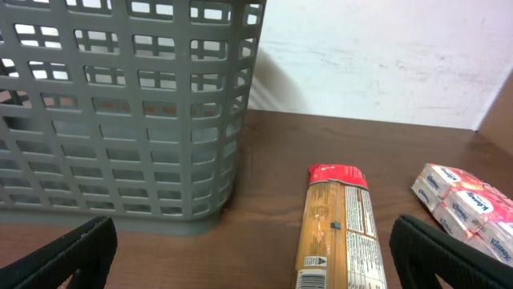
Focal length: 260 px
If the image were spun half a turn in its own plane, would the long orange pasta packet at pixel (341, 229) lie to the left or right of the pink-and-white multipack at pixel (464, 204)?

right

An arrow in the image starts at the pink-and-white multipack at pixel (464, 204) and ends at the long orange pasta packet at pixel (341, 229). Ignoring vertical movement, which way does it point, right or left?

left

